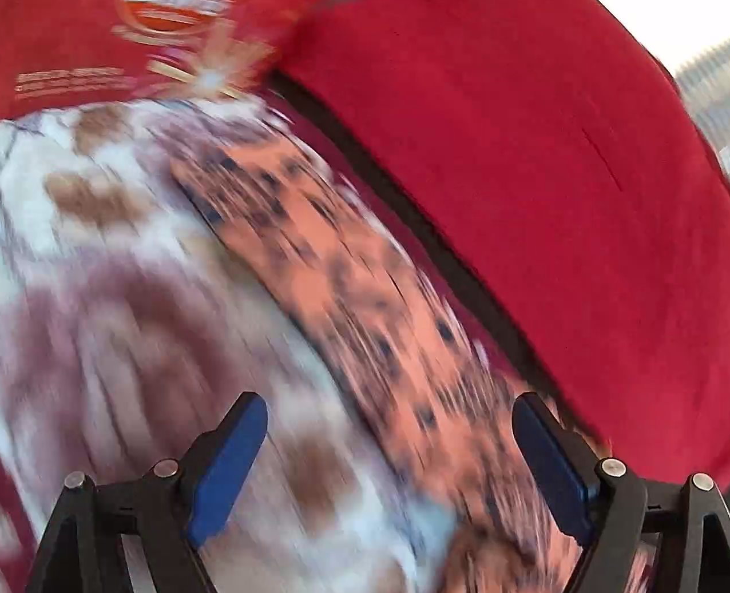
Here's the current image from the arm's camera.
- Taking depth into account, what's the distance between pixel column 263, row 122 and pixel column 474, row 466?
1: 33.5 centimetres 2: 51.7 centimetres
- 1
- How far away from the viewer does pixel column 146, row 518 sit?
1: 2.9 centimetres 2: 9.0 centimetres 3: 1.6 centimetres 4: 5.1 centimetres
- 4
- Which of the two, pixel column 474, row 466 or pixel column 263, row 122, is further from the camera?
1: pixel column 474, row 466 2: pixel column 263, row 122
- 2
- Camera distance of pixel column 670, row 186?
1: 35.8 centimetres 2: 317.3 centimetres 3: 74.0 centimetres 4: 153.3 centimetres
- 1
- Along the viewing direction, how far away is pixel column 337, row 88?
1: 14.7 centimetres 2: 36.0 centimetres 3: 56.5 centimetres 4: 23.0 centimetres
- 2
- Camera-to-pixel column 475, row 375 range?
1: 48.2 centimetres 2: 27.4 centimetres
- 2
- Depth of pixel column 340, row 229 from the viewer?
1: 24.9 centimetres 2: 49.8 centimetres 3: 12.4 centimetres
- 1
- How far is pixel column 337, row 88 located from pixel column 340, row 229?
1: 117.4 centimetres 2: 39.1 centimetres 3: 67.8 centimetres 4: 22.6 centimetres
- 4
